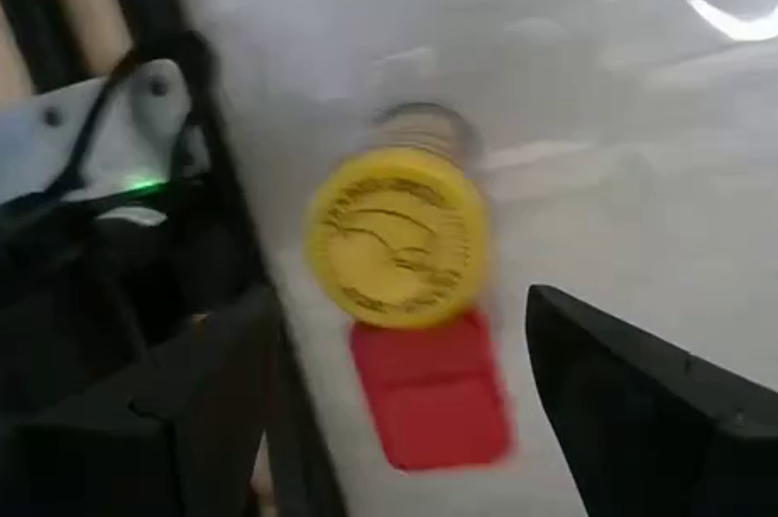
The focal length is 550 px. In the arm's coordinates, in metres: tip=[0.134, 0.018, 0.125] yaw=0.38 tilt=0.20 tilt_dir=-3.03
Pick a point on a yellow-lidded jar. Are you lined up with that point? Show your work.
Yellow-lidded jar: at (398, 220)
Spot straight below the gripper: (427, 234)
Offset right in the image ≈ -0.008 m
Offset up in the image ≈ 0.003 m
Image right, in the arm's axes = (cos(yaw), sin(yaw)) = (cos(0.38), sin(0.38)) = (0.929, 0.371)
Image up, in the arm's axes = (-sin(yaw), cos(yaw)) = (-0.371, 0.929)
Move = offset right × image right + offset up × image up = -0.008 × (0.929, 0.371) + 0.003 × (-0.371, 0.929) = (-0.009, 0.000) m
New position = tip + move = (0.134, 0.018) + (-0.009, 0.000) = (0.125, 0.018) m
Length of the move = √((-0.009)² + 0.000²) = 0.009 m
Lined up (within 0.02 m)? 0.009 < 0.02, so yes
